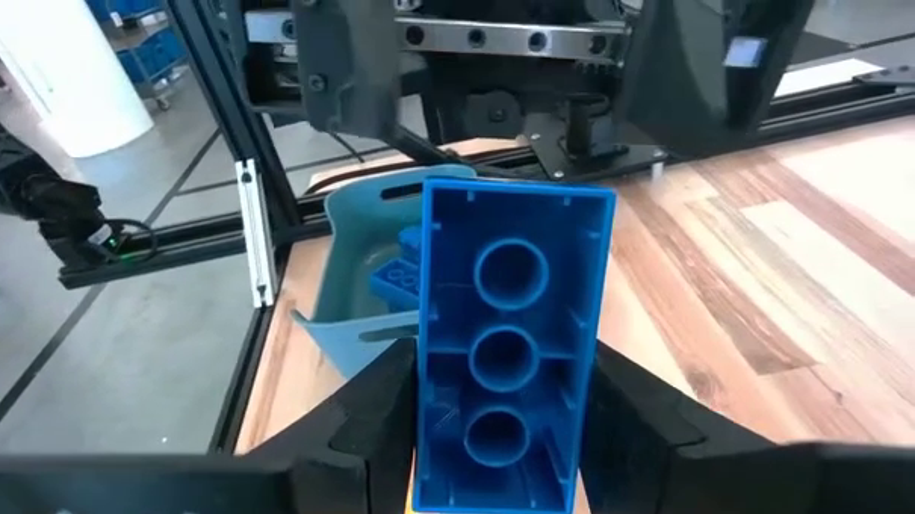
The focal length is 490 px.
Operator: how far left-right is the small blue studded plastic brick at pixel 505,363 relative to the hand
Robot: I'd say 0.3 cm to the right.
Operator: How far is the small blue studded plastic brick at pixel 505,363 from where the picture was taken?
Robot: Roughly 9.7 cm.
